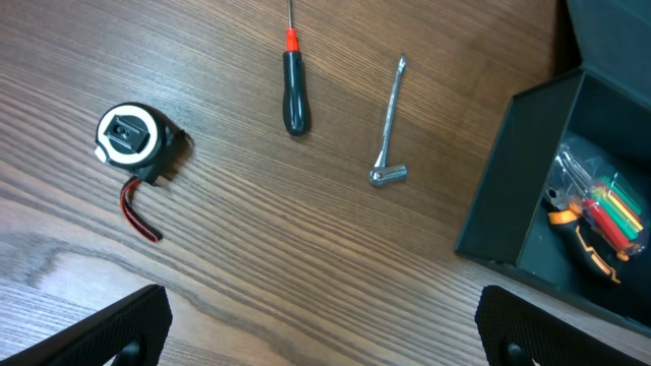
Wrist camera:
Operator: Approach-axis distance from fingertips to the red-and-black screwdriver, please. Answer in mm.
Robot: ~223 mm.
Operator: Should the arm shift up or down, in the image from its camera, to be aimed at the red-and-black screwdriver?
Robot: Up.
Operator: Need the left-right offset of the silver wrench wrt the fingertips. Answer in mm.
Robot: 54 mm right.
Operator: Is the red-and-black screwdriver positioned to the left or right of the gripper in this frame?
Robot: Left.
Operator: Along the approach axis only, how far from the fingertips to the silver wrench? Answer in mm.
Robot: ~210 mm.
